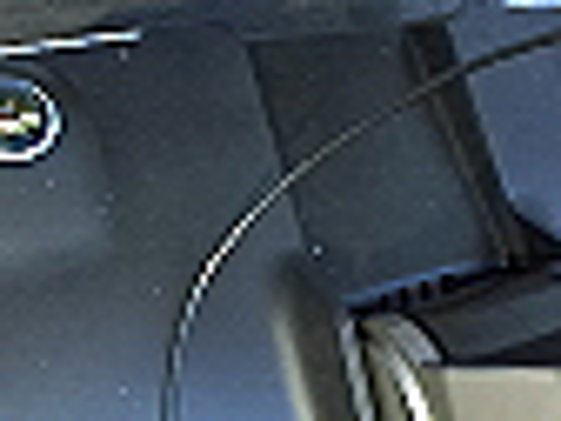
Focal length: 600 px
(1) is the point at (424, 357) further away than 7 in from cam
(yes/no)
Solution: yes
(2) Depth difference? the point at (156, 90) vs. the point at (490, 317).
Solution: 2.5 in
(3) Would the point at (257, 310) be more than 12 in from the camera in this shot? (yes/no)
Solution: yes
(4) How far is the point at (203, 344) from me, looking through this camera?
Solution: 16.0 in
